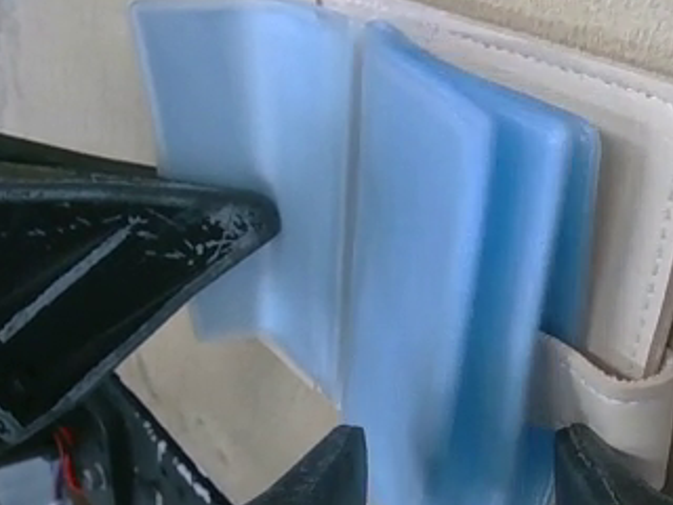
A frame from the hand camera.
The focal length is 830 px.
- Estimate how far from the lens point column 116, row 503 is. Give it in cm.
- The camera is 40.2 centimeters from point column 116, row 503.
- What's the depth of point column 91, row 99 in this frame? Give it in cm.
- The camera is 34.3 centimeters from point column 91, row 99.
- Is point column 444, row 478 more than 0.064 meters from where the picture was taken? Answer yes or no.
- Yes.
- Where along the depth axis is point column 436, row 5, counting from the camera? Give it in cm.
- 16.1 centimeters or so.
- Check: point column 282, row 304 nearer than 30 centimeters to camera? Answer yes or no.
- Yes.
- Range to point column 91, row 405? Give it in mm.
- Somewhere near 401 millimeters.
